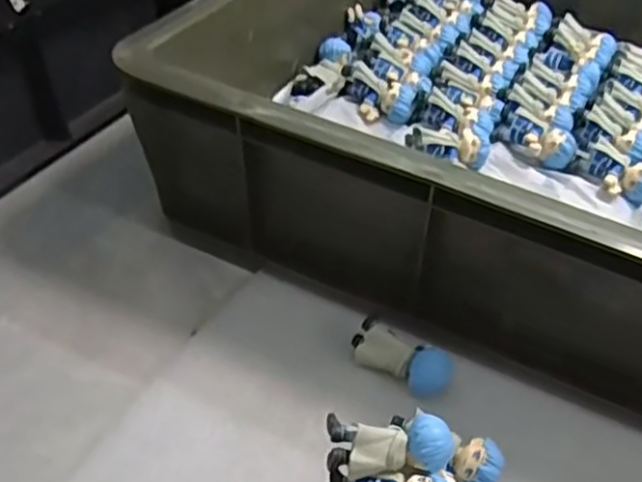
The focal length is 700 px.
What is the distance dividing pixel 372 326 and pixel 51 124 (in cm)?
30.2

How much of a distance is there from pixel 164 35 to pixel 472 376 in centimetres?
28.2

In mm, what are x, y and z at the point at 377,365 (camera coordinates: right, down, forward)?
(35, 76, 413)

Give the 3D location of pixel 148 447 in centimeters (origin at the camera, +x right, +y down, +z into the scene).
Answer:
(-9.3, 11.3, 37.7)

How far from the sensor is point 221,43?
525 mm

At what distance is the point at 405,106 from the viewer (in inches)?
22.06

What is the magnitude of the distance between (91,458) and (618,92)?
47.3cm

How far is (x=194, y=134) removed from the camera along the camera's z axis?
0.44 meters

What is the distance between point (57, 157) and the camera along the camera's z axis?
57.0cm

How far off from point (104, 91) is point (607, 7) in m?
0.44

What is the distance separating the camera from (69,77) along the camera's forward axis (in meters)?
0.57

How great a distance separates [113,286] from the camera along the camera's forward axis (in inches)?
19.45

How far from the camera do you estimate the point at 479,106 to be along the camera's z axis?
555mm

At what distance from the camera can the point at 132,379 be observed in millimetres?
419

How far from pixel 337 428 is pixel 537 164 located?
0.978 ft

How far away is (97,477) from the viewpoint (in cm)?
36.7

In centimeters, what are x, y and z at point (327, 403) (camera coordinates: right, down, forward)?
(0.4, 9.7, 40.7)

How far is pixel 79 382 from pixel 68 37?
0.881 feet
